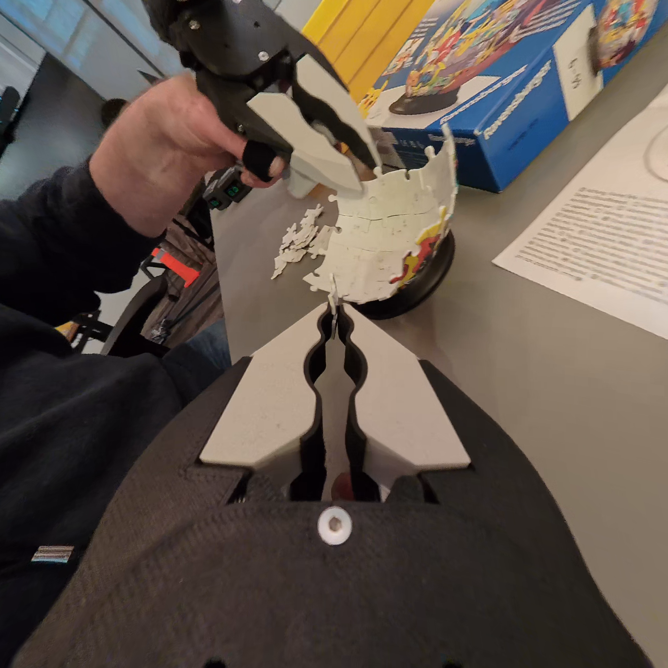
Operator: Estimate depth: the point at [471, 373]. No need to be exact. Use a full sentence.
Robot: In camera coordinates, the point at [471, 373] has a depth of 15 centimetres.
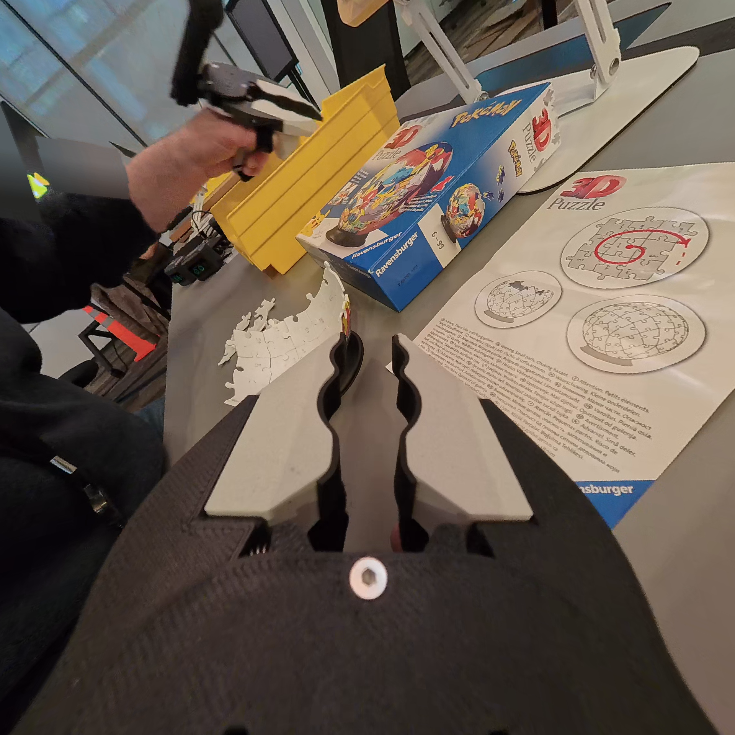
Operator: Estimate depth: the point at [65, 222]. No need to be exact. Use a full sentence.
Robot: In camera coordinates, the point at [65, 222] has a depth of 39 centimetres.
